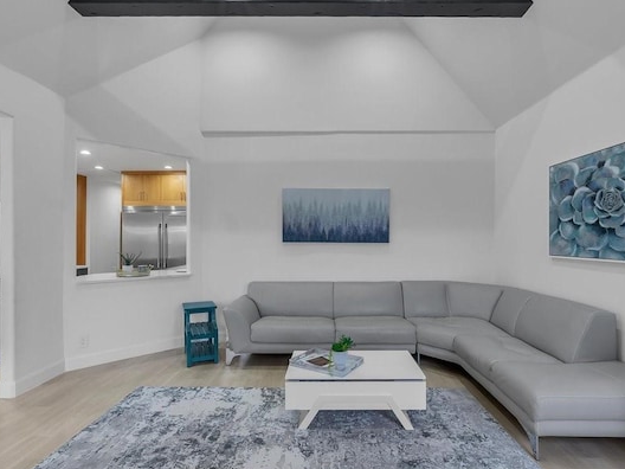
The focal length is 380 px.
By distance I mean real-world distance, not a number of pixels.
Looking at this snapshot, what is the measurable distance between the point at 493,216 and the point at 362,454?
134 inches

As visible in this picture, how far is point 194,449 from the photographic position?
2294 millimetres

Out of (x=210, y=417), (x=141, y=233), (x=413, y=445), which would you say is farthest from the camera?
(x=141, y=233)

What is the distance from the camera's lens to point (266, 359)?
4.04 meters

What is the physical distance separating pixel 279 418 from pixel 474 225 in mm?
3261

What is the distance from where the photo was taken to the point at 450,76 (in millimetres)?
4450

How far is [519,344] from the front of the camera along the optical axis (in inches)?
122

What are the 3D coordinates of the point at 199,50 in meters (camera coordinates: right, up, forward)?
(-1.34, 2.19, 4.63)

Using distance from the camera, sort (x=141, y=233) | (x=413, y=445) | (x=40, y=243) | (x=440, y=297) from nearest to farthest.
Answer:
(x=413, y=445) → (x=40, y=243) → (x=440, y=297) → (x=141, y=233)

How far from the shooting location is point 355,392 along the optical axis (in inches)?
96.1

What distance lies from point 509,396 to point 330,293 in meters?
2.27

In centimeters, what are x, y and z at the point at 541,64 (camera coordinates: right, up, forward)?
(200, 148, 326)

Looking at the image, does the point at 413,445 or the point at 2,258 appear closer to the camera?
the point at 413,445

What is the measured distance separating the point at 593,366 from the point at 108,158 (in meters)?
5.61

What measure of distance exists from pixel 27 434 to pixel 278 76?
4070 mm

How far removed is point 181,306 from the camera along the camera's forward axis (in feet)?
14.7

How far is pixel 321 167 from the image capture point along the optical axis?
469cm

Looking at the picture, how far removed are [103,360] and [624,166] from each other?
4.82m

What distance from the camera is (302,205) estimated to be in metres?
4.64

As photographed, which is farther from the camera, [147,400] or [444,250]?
[444,250]

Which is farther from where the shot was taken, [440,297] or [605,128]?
[440,297]

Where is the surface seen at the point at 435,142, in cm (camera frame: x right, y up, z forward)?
(151, 113, 464)

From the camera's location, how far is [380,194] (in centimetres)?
461
